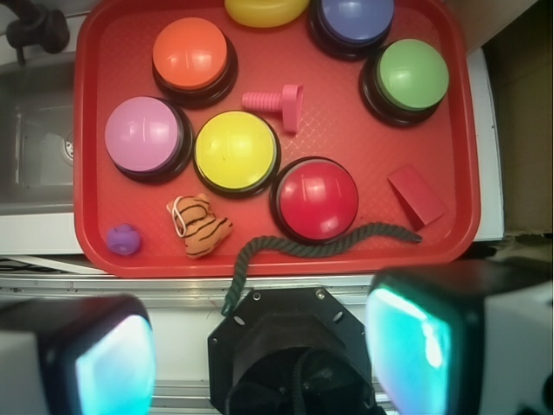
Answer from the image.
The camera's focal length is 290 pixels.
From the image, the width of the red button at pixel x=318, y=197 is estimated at 8cm.
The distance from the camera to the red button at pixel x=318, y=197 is 26cm.
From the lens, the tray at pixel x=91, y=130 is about 29cm away.
